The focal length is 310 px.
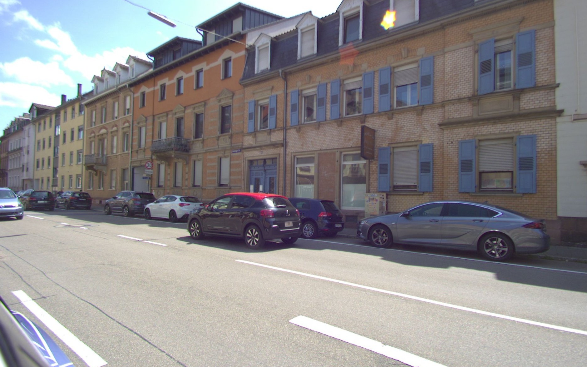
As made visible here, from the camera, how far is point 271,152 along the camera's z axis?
671 inches

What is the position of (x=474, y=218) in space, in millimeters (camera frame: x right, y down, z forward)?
(4519, 840, 7849)

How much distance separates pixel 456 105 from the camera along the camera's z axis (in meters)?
11.5

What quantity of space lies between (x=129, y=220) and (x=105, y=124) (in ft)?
63.7

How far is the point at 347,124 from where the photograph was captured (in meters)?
14.3

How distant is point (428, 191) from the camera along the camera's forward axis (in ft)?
39.7

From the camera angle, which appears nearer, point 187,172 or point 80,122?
point 187,172

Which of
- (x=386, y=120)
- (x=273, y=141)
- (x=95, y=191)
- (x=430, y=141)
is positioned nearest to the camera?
(x=430, y=141)

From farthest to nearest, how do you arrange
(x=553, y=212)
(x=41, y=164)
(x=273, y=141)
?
(x=41, y=164) > (x=273, y=141) > (x=553, y=212)

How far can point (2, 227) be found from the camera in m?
12.1

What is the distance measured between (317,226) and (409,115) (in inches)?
279

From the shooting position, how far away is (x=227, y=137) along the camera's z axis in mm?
19433

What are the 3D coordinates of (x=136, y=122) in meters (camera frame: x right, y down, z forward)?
(-13.66, -5.16, 26.87)

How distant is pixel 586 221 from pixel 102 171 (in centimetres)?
3604

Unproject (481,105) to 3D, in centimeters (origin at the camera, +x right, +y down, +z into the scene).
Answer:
(661, -267, 1104)

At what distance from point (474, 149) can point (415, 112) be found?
260cm

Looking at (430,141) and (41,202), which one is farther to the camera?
(41,202)

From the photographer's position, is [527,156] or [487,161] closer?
[527,156]

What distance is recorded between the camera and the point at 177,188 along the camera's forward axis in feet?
74.3

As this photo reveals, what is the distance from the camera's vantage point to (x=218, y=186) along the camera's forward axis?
65.2ft

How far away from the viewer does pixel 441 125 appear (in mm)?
11705

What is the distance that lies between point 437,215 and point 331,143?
732 cm

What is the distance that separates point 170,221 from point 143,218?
3.30 metres
